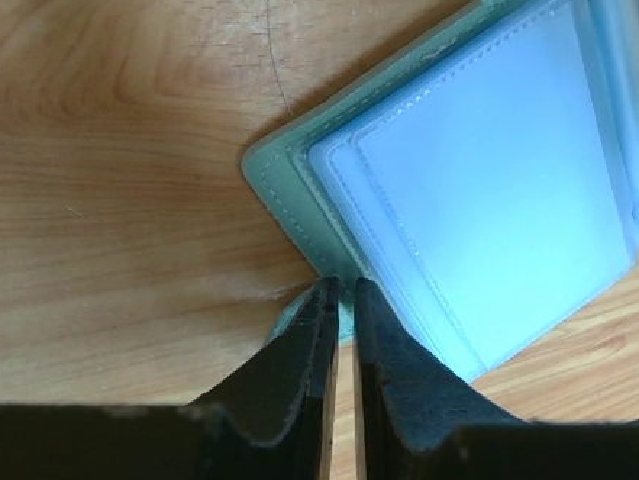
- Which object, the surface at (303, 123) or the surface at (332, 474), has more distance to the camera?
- That's the surface at (332, 474).
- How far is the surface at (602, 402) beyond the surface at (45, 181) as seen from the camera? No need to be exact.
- The surface at (602, 402) is 130 millimetres farther back.
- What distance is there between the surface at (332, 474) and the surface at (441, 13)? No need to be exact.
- I'd say 142 millimetres.
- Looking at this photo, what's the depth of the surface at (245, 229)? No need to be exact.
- It's roughly 135 millimetres from the lens.
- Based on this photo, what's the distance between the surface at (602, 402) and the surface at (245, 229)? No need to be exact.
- About 180 millimetres, straight-line.
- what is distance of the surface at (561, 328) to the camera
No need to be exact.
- The depth is 204 millimetres.
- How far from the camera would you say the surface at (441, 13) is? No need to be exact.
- About 124 millimetres.
